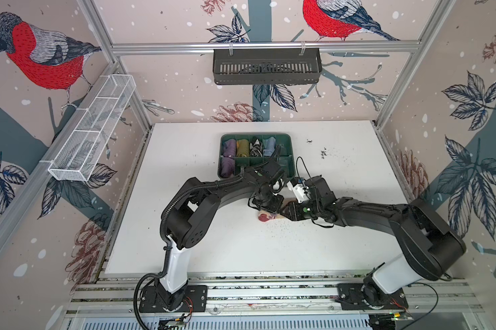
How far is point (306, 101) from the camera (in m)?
1.177
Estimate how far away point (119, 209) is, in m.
0.992
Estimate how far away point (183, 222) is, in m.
0.511
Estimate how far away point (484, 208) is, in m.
0.693
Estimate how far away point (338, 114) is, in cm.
122.2
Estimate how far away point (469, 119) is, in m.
0.733
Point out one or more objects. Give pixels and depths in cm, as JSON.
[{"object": "purple striped sock", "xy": [227, 164], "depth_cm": 98.0}, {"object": "black hanging wire basket", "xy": [301, 68], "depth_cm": 94.4}, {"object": "rolled purple sock", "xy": [229, 146], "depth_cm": 106.0}]
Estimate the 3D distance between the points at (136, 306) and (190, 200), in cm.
40.6
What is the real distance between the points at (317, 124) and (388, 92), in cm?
34.5
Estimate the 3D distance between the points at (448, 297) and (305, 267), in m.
0.441
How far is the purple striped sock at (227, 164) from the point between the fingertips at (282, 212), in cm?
28.2
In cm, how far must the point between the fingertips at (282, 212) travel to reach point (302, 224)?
8.8
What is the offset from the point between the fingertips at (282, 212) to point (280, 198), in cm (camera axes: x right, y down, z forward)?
-1.5, -6.6, -7.0
